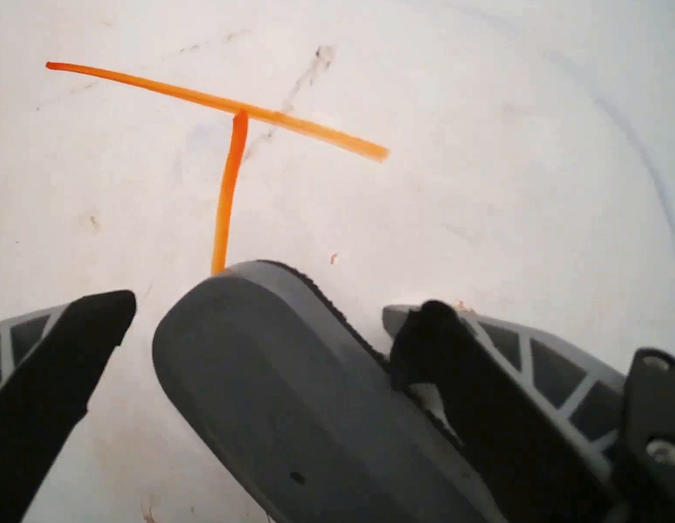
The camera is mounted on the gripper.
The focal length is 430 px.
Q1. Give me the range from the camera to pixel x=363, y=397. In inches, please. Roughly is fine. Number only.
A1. 4

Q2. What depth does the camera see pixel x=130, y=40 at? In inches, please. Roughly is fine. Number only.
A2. 5

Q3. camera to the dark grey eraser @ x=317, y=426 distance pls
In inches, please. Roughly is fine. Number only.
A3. 4

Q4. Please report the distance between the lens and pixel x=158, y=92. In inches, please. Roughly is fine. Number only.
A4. 5

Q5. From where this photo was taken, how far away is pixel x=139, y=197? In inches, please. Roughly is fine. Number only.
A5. 5

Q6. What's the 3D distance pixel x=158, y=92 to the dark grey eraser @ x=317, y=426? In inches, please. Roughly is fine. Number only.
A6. 4

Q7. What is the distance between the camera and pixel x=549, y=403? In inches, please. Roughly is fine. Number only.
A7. 3

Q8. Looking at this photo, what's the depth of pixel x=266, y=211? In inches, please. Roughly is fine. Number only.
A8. 5

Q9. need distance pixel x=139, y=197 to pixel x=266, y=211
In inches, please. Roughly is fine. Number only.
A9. 2

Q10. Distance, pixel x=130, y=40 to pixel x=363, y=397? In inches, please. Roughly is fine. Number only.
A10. 5

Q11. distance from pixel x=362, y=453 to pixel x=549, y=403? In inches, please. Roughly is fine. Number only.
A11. 2

